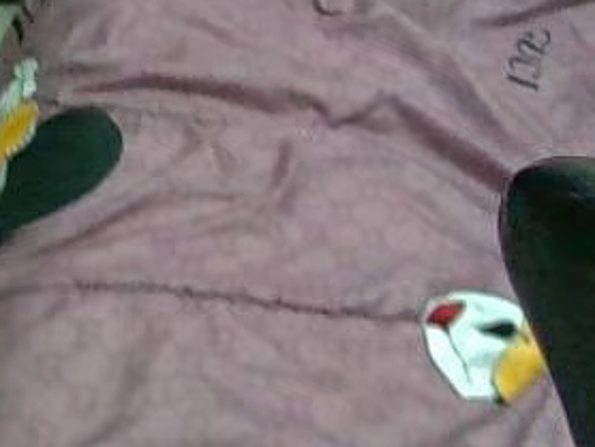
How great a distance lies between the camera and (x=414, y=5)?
644mm

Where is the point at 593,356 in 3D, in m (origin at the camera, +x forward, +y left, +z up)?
(0.088, -0.028, -0.012)

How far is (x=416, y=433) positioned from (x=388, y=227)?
123 mm

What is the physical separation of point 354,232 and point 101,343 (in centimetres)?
15.5

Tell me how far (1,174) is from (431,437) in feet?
0.980

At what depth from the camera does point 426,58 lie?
1.937 ft

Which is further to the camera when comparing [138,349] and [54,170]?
[54,170]

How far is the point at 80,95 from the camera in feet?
1.720

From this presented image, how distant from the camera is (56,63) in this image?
54.6 cm

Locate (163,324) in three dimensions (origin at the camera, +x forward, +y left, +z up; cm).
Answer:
(41.3, 6.4, -4.7)

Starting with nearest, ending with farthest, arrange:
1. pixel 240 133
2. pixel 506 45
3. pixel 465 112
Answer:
pixel 240 133 → pixel 465 112 → pixel 506 45

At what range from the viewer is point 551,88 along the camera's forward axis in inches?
24.61

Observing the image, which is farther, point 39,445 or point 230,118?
point 230,118

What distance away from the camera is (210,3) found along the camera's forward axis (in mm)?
587

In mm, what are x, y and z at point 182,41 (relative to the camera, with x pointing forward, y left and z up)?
(553, 74, 118)

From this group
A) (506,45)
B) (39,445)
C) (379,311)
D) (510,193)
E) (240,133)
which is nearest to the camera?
(510,193)

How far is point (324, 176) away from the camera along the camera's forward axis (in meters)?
0.503

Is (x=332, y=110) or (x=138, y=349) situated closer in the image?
(x=138, y=349)

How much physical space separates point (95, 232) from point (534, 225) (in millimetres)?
371

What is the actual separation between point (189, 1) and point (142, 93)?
9.6 cm

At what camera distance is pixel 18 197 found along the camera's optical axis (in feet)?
1.608

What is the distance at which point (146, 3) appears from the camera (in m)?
0.571

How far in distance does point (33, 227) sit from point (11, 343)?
0.250ft
